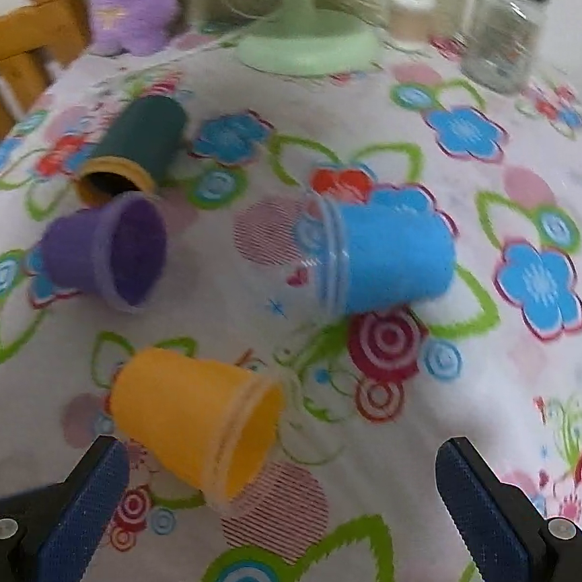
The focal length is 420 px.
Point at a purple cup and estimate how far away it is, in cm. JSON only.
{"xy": [107, 252], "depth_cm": 22.5}
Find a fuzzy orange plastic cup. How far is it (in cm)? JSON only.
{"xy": [208, 419], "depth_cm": 16.9}
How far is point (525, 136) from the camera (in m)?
0.333
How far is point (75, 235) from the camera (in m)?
0.233
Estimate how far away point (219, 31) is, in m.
0.464
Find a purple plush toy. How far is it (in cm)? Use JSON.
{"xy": [133, 9], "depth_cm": 39.0}
